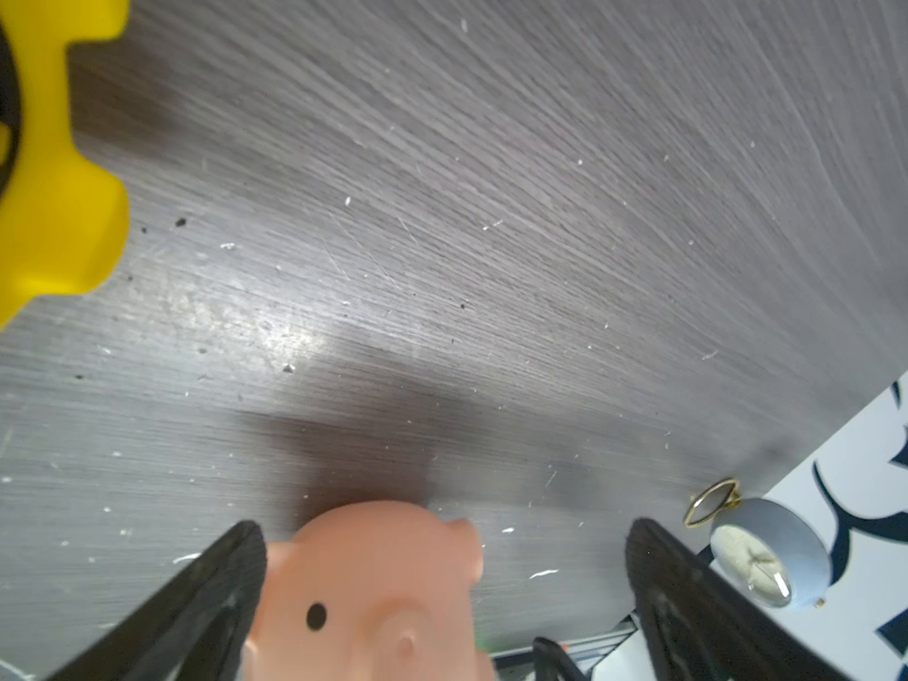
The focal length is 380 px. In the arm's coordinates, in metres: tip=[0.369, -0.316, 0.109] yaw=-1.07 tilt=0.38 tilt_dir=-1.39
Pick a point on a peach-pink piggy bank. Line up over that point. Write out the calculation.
Peach-pink piggy bank: pixel (365, 611)
Spot straight below the gripper: (365, 338)
Error right in the picture ≈ -0.021 m
Error up in the picture ≈ -0.076 m
Picture right, in the arm's axes = (cos(yaw), sin(yaw)) = (cos(-1.07), sin(-1.07)) = (0.480, -0.877)
Picture up, in the arm's axes = (-sin(yaw), cos(yaw)) = (0.877, 0.480)
Move = error right × picture right + error up × picture up = -0.021 × (0.480, -0.877) + (-0.076) × (0.877, 0.480) = (-0.077, -0.018) m
New position = tip + move = (0.369, -0.316) + (-0.077, -0.018) = (0.292, -0.334) m
Length of the move = √((-0.077)² + (-0.018)²) = 0.079 m
Lined up to begin with (within 0.02 m)? 0.079 ≥ 0.02, so no
